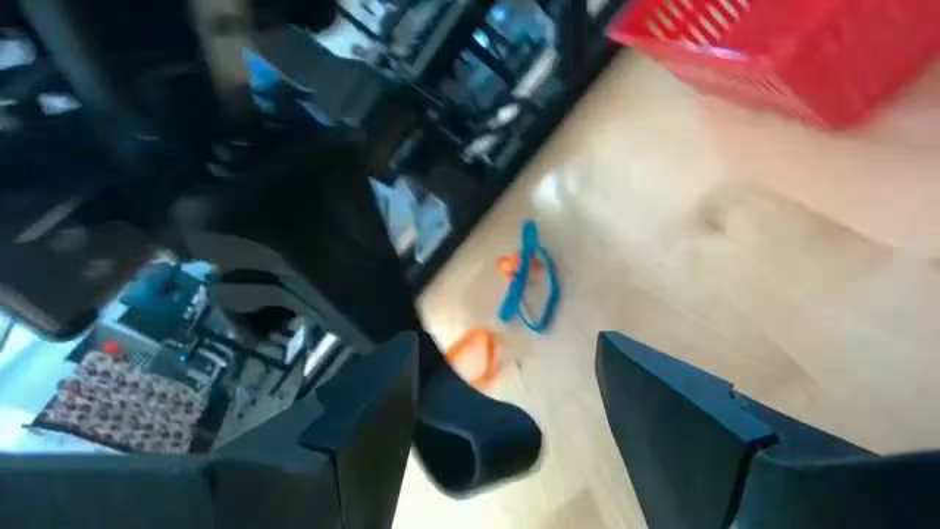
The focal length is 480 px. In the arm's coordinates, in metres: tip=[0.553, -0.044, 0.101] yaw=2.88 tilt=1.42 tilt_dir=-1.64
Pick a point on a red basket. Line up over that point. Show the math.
Red basket: at (811, 58)
Where the gripper would land: (769, 501)
Offset right in the image ≈ 0.102 m
Offset up in the image ≈ 0.094 m
Image right, in the arm's axes = (cos(yaw), sin(yaw)) = (cos(2.88), sin(2.88)) = (-0.966, 0.259)
Image up, in the arm's axes = (-sin(yaw), cos(yaw)) = (-0.259, -0.966)
Move = offset right * image right + offset up * image up = 0.102 * (-0.966, 0.259) + 0.094 * (-0.259, -0.966) = (-0.123, -0.064) m
Goal = tip + move = (0.553, -0.044) + (-0.123, -0.064) = (0.430, -0.108) m
Distance to move = sqrt((-0.123)^2 + (-0.064)^2) = 0.139 m
Lined up to begin with (within 0.02 m)? 0.139 >= 0.02, so no
